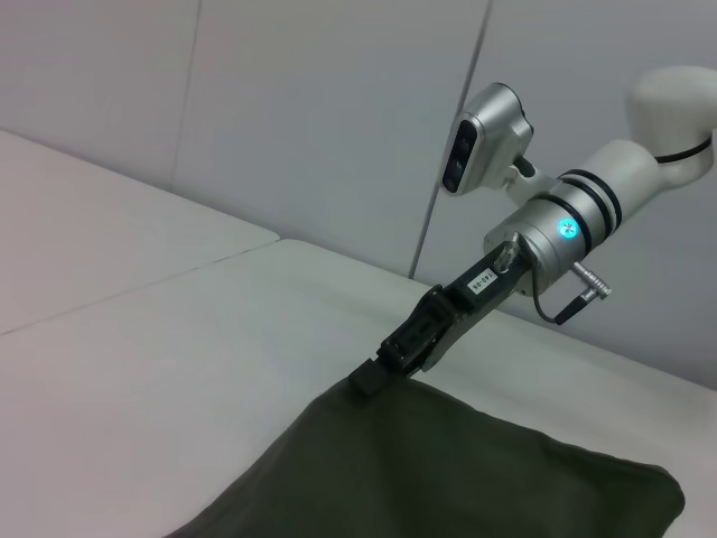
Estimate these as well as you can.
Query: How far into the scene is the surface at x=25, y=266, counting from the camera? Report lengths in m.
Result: 0.607
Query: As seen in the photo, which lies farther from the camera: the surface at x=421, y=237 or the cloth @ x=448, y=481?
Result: surface at x=421, y=237
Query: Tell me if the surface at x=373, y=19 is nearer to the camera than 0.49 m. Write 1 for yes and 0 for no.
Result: 0
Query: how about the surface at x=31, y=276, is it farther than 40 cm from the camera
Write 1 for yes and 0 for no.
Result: 1
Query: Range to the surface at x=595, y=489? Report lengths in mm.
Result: 476
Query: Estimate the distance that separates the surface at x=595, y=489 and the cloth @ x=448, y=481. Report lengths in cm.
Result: 11.1
